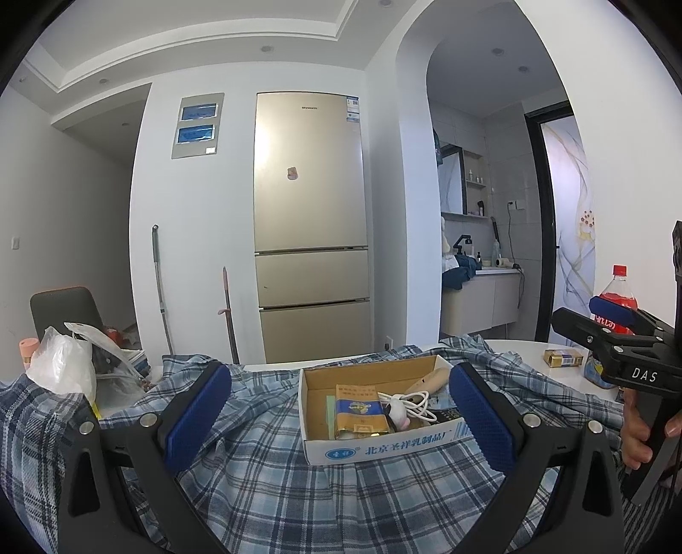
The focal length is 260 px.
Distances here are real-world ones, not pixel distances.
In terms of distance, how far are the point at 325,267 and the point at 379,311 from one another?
74.2 centimetres

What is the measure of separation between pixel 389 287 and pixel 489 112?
202.8cm

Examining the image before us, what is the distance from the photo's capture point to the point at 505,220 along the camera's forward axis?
1.934 metres

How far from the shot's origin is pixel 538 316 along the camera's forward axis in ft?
5.527

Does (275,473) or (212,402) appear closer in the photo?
(212,402)

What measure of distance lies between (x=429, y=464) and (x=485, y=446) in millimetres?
213

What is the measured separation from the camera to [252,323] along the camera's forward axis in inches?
64.08

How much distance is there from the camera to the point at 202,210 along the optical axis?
1.452m

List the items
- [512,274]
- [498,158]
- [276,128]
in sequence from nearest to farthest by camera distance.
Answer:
[276,128] → [512,274] → [498,158]

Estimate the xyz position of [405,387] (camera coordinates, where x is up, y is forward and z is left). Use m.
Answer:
(-0.166, 0.406, -0.108)

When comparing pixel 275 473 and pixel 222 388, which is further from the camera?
pixel 275 473

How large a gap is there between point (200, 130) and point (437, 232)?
168.6cm

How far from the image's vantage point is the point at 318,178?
1137 millimetres

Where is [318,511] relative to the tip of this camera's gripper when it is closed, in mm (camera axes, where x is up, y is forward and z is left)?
(-170, 44, 21)

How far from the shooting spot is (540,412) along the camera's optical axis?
0.873ft

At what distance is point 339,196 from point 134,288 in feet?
4.808

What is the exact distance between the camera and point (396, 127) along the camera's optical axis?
1327 mm

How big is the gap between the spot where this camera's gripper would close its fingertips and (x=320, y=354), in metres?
1.145

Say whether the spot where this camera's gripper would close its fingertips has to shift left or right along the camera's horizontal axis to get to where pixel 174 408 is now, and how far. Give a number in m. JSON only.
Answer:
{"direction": "left", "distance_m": 0.058}

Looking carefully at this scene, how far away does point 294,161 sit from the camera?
1094 millimetres

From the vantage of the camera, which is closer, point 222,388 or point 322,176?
point 222,388

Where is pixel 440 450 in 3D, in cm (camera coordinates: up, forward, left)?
(-19.1, 24.8, -11.7)

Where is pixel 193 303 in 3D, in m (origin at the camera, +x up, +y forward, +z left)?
(-0.104, 1.506, 0.954)

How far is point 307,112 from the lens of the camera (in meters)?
1.068

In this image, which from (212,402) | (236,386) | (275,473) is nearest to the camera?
(212,402)

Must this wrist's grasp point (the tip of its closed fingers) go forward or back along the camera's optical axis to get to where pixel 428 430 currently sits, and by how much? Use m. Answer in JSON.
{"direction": "forward", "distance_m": 0.114}

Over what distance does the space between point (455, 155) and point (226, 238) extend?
1.961 metres
